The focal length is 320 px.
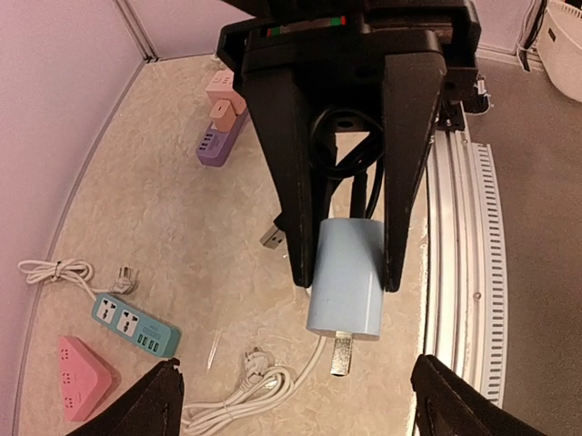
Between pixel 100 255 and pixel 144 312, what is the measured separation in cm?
15.5

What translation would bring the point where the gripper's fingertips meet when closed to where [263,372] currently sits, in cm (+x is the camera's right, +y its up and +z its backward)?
(-4.1, -16.0, -30.9)

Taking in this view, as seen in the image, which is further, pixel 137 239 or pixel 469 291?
pixel 137 239

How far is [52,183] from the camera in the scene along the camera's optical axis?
55.9 centimetres

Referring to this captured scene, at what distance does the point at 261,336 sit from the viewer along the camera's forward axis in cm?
42.8

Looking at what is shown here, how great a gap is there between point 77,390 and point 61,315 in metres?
0.165

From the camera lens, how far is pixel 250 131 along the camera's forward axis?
1.930 feet

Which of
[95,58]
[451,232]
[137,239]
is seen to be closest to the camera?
[451,232]

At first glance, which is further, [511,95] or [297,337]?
[511,95]

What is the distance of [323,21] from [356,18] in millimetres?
11

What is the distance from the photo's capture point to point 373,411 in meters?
0.363

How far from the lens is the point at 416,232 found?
1.512ft

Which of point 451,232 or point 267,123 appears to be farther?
point 451,232

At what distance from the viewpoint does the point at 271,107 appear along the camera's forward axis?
0.345 ft

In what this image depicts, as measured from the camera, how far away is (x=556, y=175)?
45.8cm

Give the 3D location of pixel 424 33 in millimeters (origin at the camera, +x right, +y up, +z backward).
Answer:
(42, 58, -84)

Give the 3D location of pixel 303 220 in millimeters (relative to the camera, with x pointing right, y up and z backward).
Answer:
(4, -1, -108)

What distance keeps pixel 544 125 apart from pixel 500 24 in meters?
0.277

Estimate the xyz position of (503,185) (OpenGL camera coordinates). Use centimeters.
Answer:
(36.2, 5.6, -46.8)

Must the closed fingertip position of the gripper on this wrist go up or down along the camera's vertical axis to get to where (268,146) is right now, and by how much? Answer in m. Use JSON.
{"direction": "up", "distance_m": 0.075}

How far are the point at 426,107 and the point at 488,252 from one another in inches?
17.16

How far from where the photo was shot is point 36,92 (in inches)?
18.80

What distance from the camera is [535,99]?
536mm

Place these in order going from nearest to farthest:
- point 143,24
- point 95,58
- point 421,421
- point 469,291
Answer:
point 421,421 → point 469,291 → point 95,58 → point 143,24

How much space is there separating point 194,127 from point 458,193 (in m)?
0.512

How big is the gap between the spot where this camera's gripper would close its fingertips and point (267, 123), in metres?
0.085

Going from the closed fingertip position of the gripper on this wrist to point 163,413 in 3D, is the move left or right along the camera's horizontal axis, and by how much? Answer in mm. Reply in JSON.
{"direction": "left", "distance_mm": 40}
